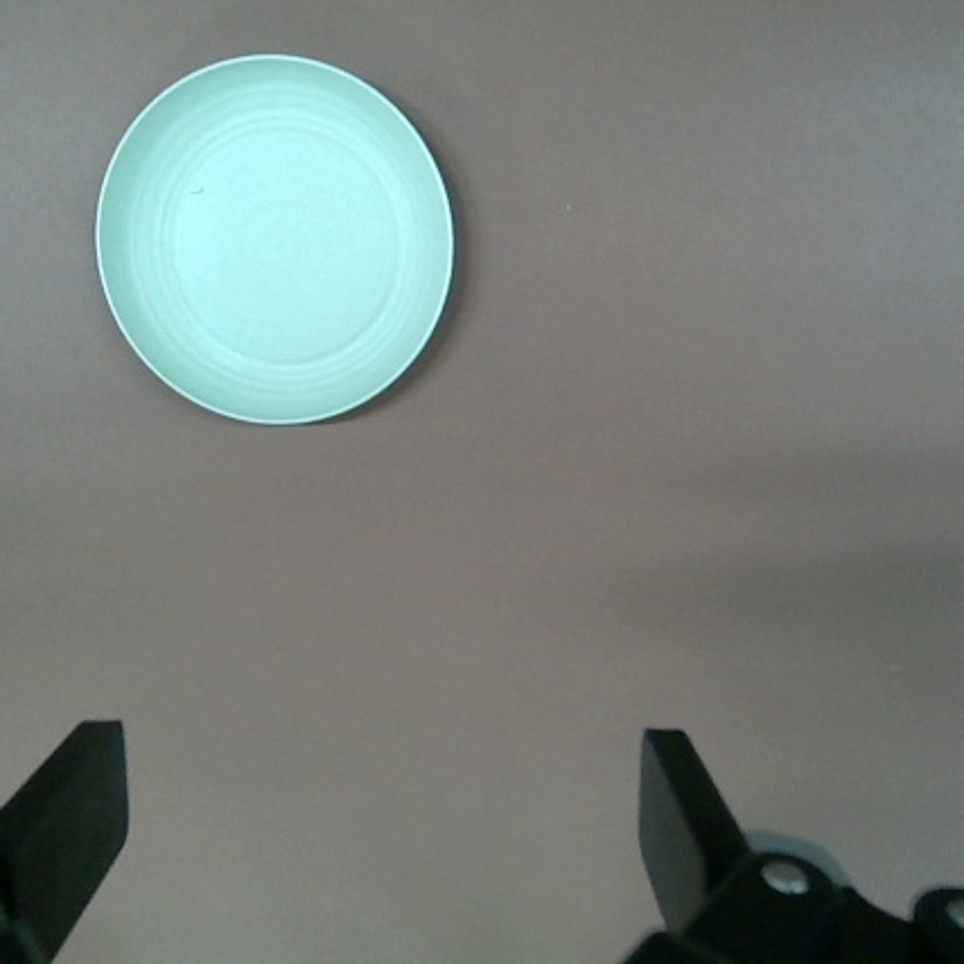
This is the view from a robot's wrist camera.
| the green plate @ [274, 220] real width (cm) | 22.9 |
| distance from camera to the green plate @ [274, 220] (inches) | 22.3 |
